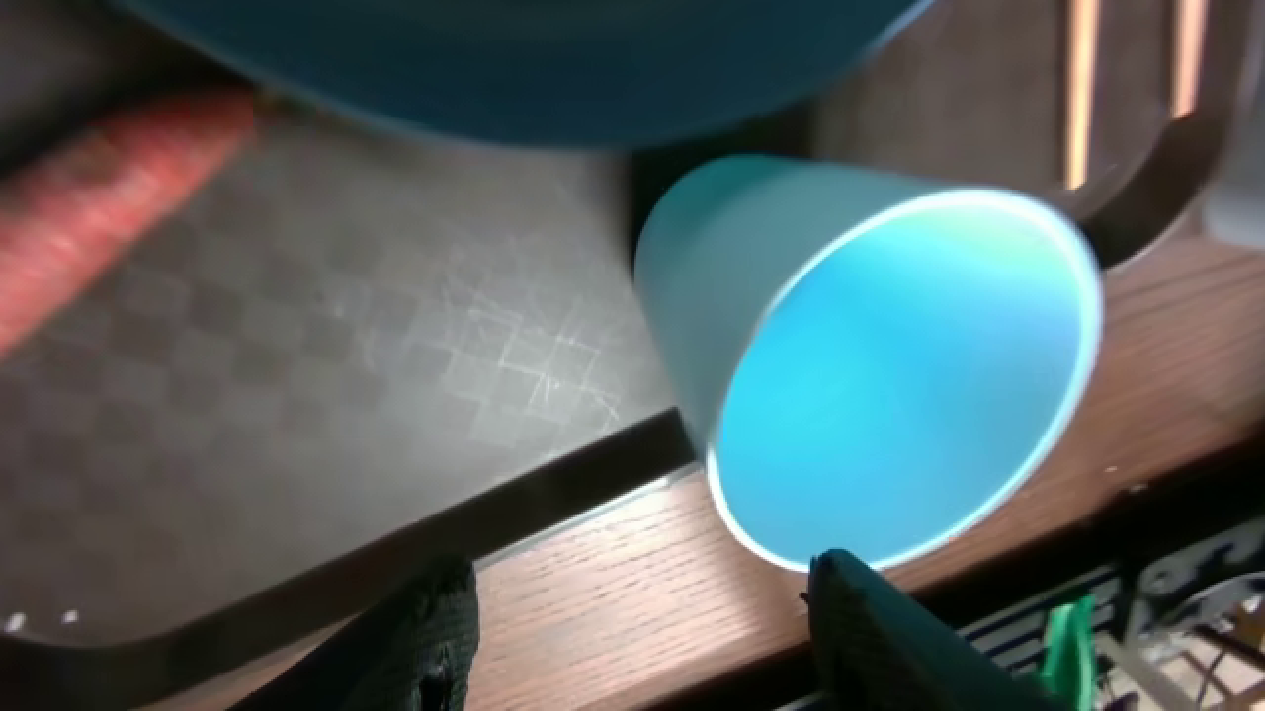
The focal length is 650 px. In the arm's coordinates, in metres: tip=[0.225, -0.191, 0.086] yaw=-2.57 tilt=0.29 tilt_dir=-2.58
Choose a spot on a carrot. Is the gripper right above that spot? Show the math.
Carrot: pixel (111, 180)
Where the gripper would land: (534, 328)
Gap right in the image ≈ -0.080 m
Gap up in the image ≈ 0.048 m
Image right, in the arm's axes = (cos(yaw), sin(yaw)) = (cos(-2.57), sin(-2.57)) = (-0.841, -0.541)
Image up, in the arm's axes = (-sin(yaw), cos(yaw)) = (0.541, -0.841)
Move = gap right × image right + gap up × image up = -0.080 × (-0.841, -0.541) + 0.048 × (0.541, -0.841) = (0.093, 0.003) m
New position = tip + move = (0.225, -0.191) + (0.093, 0.003) = (0.318, -0.188) m
Distance to move = √(0.093² + 0.003²) = 0.093 m
Lined up (within 0.02 m)? 0.093 ≥ 0.02, so no
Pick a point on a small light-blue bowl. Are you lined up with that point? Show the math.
Small light-blue bowl: pixel (872, 303)
Where the gripper would land: (534, 328)
Gap right in the image ≈ 0.082 m
Gap up in the image ≈ 0.013 m
Image right, in the arm's axes = (cos(yaw), sin(yaw)) = (cos(-2.57), sin(-2.57)) = (-0.841, -0.541)
Image up, in the arm's axes = (-sin(yaw), cos(yaw)) = (0.541, -0.841)
Move = gap right × image right + gap up × image up = 0.082 × (-0.841, -0.541) + 0.013 × (0.541, -0.841) = (-0.062, -0.055) m
New position = tip + move = (0.225, -0.191) + (-0.062, -0.055) = (0.163, -0.246) m
Distance to move = √((-0.062)² + (-0.055)²) = 0.083 m
Lined up (within 0.02 m)? 0.083 ≥ 0.02, so no
